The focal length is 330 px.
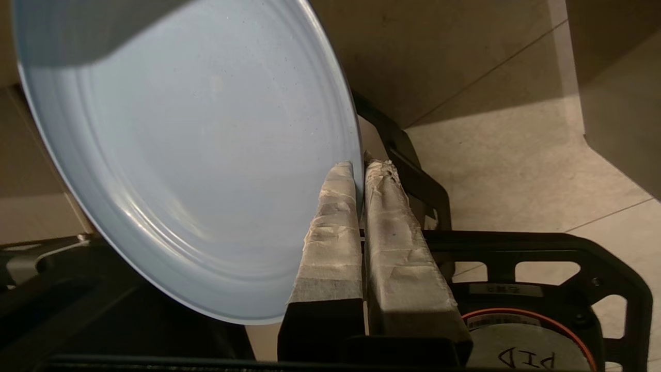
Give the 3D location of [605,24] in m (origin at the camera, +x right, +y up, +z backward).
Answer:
(0.295, 0.178, -0.356)

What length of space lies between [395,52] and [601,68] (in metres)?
0.31

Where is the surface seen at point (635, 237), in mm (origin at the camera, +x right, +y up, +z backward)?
(549, -85, -598)

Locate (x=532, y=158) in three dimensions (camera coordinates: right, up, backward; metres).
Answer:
(0.360, 0.056, -0.595)

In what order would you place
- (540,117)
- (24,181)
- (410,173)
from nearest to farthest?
(410,173), (540,117), (24,181)

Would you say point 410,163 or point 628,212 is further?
point 628,212

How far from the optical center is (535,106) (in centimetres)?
56.0

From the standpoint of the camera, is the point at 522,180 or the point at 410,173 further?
the point at 522,180

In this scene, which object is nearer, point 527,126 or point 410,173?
point 410,173

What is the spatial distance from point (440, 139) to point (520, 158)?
0.14m

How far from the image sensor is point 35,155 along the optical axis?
919 mm

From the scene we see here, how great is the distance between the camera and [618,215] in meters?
0.59

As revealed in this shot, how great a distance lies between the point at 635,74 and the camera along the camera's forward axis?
1.044ft

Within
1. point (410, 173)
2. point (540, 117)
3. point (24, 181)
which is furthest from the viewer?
point (24, 181)

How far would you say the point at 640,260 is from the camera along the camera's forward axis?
0.61 meters

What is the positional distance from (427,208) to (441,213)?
0.02 m

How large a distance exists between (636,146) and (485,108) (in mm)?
253

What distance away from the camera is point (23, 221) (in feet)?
3.02

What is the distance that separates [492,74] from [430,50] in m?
0.11

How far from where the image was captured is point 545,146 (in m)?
0.58

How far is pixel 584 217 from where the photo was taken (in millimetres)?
611

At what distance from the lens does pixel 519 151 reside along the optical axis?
1.959 feet

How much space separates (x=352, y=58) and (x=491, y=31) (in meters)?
0.24
